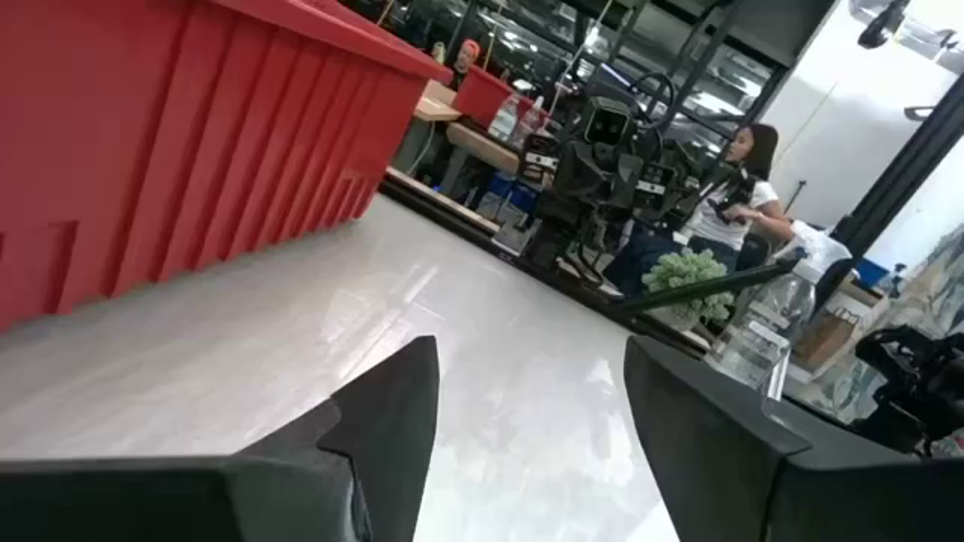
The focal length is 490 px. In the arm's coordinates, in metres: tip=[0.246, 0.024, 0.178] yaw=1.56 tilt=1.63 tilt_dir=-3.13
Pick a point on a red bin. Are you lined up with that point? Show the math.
Red bin: pixel (205, 121)
Where the gripper would land if lowered straight down: below the picture
Error right in the picture ≈ -0.171 m
Error up in the picture ≈ 0.179 m
Picture right, in the arm's axes = (cos(yaw), sin(yaw)) = (cos(1.56), sin(1.56)) = (0.011, 1.000)
Picture up, in the arm's axes = (-sin(yaw), cos(yaw)) = (-1.000, 0.011)
Move = error right × picture right + error up × picture up = -0.171 × (0.011, 1.000) + 0.179 × (-1.000, 0.011) = (-0.181, -0.169) m
New position = tip + move = (0.246, 0.024) + (-0.181, -0.169) = (0.065, -0.145) m
Length of the move = √((-0.181)² + (-0.169)²) = 0.248 m
Lined up (within 0.02 m)? 0.248 ≥ 0.02, so no
